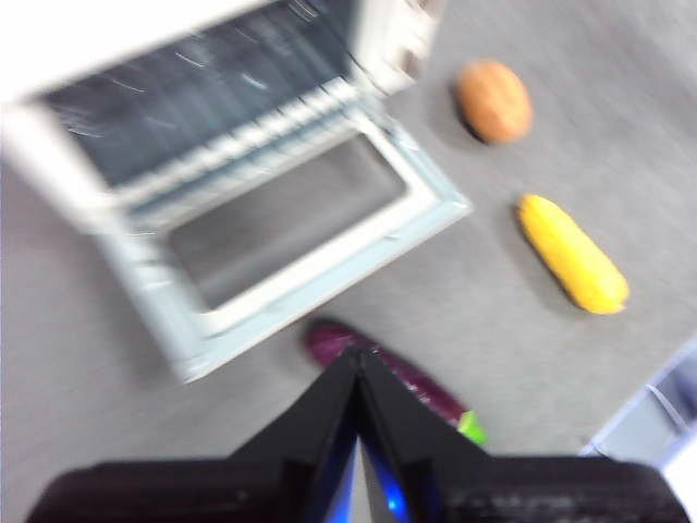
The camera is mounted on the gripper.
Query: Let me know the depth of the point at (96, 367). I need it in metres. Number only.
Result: 0.419
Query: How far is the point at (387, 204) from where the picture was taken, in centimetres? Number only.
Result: 50.4
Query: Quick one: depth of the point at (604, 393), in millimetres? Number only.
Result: 461
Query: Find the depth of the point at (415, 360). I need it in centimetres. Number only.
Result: 45.2
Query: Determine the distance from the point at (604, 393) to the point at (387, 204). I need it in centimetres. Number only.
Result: 27.2
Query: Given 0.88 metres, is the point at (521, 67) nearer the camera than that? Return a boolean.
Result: true
